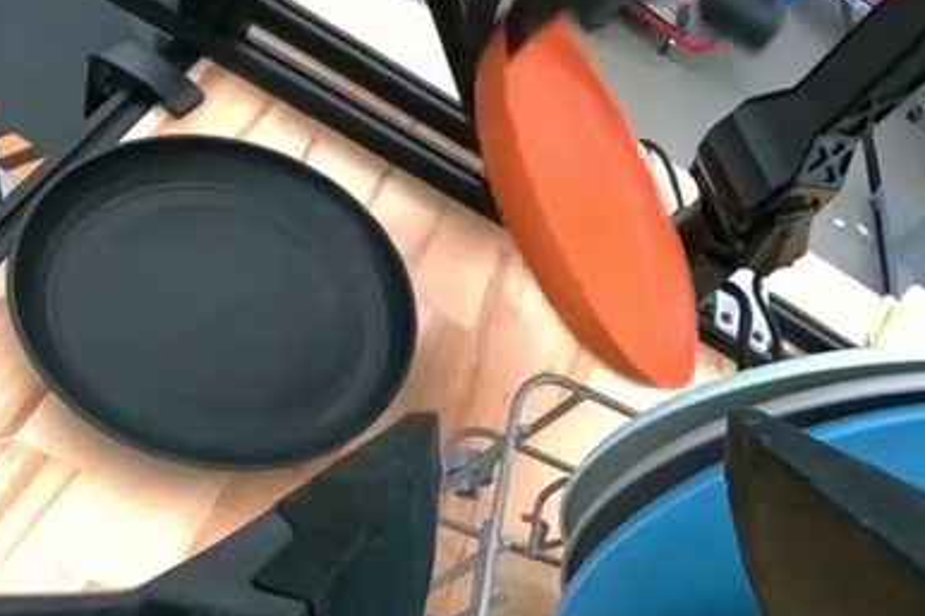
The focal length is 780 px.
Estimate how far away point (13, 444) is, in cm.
32.7
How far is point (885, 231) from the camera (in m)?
2.448
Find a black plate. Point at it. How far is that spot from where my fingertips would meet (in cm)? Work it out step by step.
Where the fingertips would meet: at (582, 435), depth ≈ 10.9 cm
Black plate: at (212, 288), depth ≈ 40.5 cm
Forward = object depth − fingertip depth = 40.5 − 10.9 = 29.6 cm
Right of the fingertips ≈ -16.5 cm
Down from the fingertips ≈ -2.6 cm
Total distance = √(forward² + right² + down²) = √(29.6² + (-16.5)² + (-2.6)²) = 34.0 cm
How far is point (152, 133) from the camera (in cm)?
44.3
